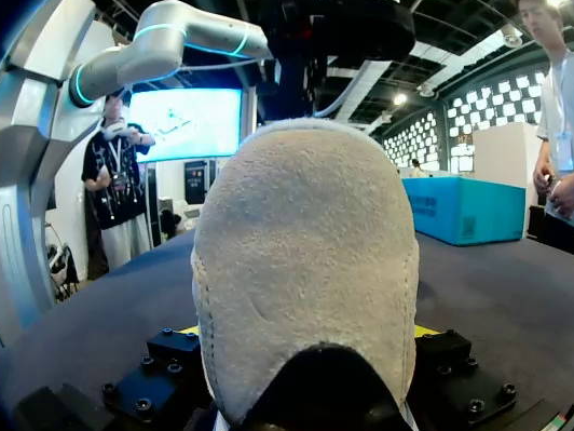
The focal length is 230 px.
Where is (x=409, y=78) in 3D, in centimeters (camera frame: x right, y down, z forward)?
(345.1, -420.5, 513.3)

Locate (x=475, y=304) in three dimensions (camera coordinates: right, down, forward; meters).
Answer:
(0.189, 0.086, 0.157)

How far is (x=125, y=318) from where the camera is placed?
0.167 metres

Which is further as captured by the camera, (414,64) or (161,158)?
(414,64)

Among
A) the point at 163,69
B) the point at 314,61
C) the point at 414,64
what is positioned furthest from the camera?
the point at 414,64

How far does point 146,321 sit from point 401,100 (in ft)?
26.012

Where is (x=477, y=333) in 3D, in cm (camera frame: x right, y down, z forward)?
(15.2, 9.2, 11.6)

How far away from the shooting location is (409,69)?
461.7cm

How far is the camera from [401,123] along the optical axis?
6.628 m

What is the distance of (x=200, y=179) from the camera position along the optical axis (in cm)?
454.1

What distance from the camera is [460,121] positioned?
15.357 ft

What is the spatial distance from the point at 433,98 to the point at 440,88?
1.714ft

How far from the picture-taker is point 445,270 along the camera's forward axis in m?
0.255

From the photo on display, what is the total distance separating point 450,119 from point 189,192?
728.7 cm

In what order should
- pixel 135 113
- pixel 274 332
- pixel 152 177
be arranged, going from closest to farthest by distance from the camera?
pixel 274 332 < pixel 135 113 < pixel 152 177

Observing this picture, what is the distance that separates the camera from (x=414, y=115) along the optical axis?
243.40 inches

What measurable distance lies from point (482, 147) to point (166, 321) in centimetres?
655.4

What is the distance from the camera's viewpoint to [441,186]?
409mm

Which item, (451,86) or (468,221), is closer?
(468,221)

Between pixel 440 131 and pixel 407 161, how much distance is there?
157.3cm

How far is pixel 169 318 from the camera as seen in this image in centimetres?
17.8
